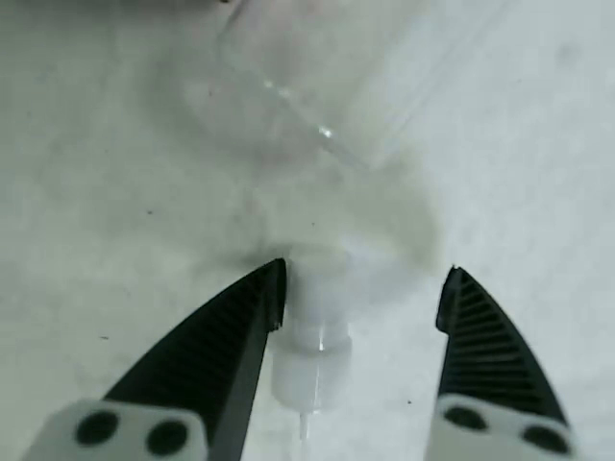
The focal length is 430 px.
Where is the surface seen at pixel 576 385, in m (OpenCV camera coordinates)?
(0.093, 0.056, 0.156)

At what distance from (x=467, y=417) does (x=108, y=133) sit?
11.3cm

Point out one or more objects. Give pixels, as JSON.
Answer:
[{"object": "clear bottle", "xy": [318, 86]}]

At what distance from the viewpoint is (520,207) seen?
0.137 metres

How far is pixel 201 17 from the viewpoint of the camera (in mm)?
116

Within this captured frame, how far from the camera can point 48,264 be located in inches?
5.12

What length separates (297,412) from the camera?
0.501 feet

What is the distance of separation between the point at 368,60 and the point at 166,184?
0.068 m

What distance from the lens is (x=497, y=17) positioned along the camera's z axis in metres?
0.121

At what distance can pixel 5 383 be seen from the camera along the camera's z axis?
0.458 feet

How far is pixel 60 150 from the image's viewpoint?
0.399ft

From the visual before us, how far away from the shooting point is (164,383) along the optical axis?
3.42 inches

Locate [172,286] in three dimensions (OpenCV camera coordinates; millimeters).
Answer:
(-45, 17, 135)

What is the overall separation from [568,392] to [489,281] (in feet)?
0.183

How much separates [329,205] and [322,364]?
0.178 ft
